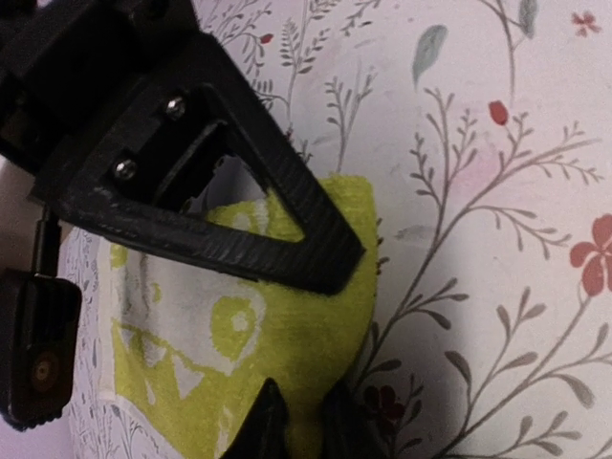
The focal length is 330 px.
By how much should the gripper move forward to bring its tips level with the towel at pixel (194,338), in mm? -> Looks like 37 millimeters.
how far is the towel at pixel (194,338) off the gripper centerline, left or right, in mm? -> Roughly 49 millimeters to the left.
